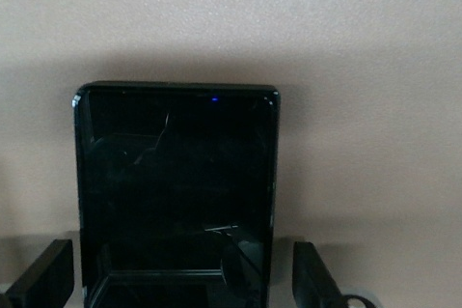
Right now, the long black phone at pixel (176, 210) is 1.8 inches from the gripper tips.
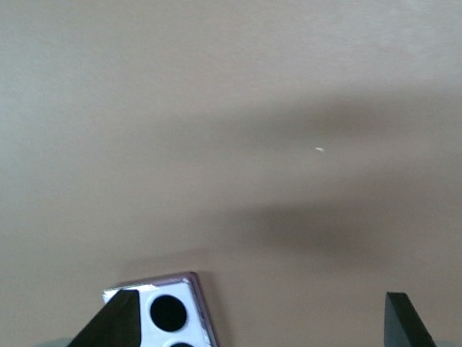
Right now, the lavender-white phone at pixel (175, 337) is 7.4 inches from the gripper tips.
